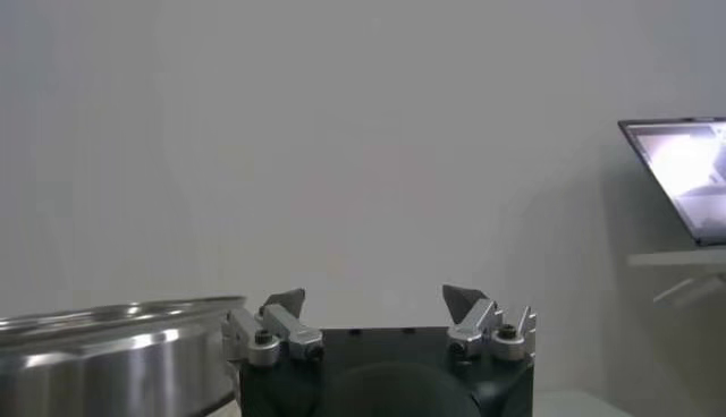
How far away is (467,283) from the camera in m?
0.66

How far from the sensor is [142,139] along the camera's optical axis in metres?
0.66

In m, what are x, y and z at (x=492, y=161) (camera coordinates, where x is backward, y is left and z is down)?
(-0.692, -0.236, -0.100)

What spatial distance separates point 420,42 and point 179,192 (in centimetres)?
52.3

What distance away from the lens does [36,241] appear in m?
0.63

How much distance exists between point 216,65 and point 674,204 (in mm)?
803

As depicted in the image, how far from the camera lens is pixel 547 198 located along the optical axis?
0.69 meters

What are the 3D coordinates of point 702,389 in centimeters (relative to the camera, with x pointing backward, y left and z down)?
(-65.0, -59.0, 30.5)

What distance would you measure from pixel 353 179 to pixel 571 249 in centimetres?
41.7

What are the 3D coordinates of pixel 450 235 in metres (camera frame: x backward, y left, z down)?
(-0.671, -0.153, 0.036)

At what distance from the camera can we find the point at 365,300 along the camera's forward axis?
65.2 cm

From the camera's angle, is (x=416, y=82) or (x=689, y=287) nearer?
(x=689, y=287)

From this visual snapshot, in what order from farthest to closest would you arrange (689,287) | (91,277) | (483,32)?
(483,32) > (91,277) > (689,287)

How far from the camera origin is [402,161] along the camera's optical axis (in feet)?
2.24

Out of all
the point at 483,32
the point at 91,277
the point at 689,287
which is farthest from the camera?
the point at 483,32

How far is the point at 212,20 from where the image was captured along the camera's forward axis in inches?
27.41

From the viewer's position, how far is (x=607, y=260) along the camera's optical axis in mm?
678

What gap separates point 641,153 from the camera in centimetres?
61.6

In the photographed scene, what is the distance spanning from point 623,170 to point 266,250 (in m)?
0.68

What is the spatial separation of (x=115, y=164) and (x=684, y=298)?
93.6 centimetres

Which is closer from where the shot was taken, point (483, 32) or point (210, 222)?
point (210, 222)

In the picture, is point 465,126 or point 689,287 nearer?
point 689,287
